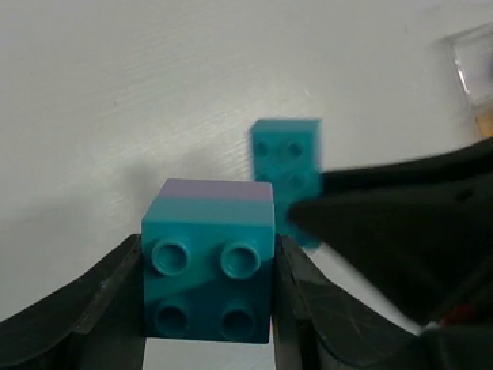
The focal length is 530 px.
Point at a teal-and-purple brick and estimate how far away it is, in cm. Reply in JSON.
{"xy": [207, 260], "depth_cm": 12.3}
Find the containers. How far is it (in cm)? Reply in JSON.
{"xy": [473, 71], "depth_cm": 54.3}
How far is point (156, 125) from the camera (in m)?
0.431
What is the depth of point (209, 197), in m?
0.139
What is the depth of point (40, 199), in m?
0.399
